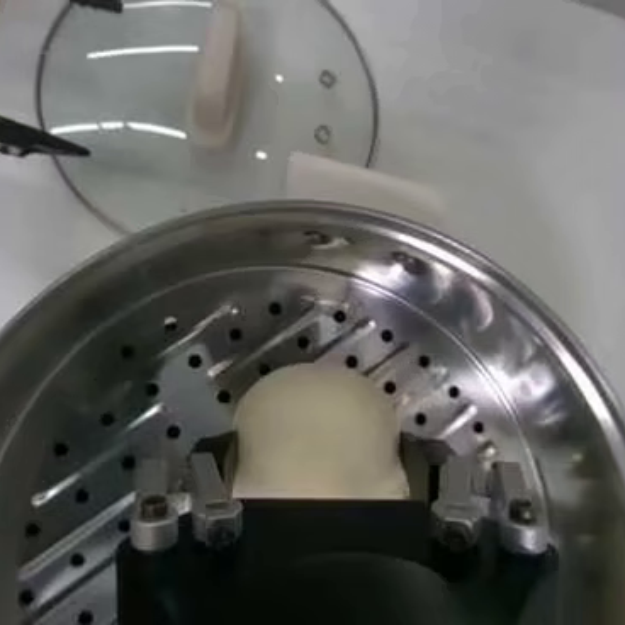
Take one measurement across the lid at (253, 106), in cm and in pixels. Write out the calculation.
Physical span ≈ 27.8 cm
Opposite edges: (43, 122), (375, 97)
Apparent span = sqrt((375 - 43)^2 + (122 - 97)^2) = 333 px
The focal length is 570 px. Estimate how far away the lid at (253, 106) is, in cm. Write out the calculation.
Distance from the camera = focal length * physical span / apparent span = 570 * 27.8 / 333 = 47.6 cm
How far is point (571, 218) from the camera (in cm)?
50.9
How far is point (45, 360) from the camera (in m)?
0.233
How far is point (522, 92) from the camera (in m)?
0.531
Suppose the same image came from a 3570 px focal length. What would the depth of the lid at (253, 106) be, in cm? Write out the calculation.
Distance from the camera = focal length * physical span / apparent span = 3570 * 27.8 / 333 = 298.0 cm
